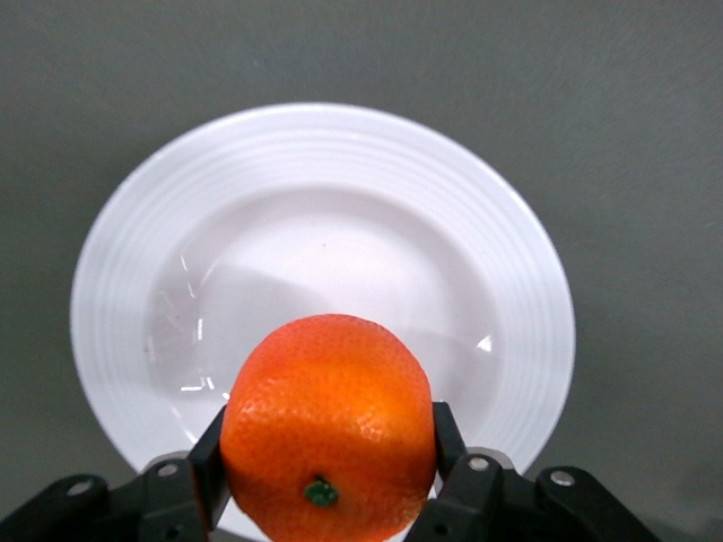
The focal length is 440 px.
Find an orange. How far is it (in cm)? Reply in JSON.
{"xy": [328, 431], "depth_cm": 11.4}
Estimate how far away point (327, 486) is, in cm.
11.4
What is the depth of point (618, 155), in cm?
19.3
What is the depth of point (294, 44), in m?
0.18
